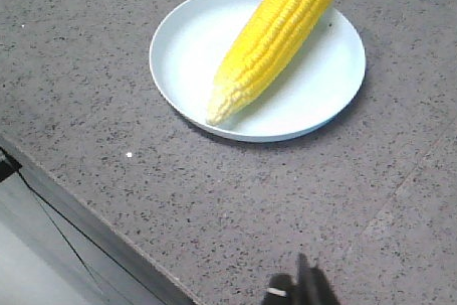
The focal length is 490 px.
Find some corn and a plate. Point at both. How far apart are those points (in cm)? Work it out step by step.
Corn: at (275, 32), depth ≈ 39.8 cm
Plate: at (321, 80), depth ≈ 43.7 cm
Gap in the image plane ≈ 5.0 cm
Depth gap = 43.7 − 39.8 = 3.9 cm
Distance = √(gap in the image plane² + depth gap²) = √(5.0² + 3.9²) = 6.3 cm
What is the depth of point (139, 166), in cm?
37.6
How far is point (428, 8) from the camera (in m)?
0.507
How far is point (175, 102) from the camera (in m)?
0.403
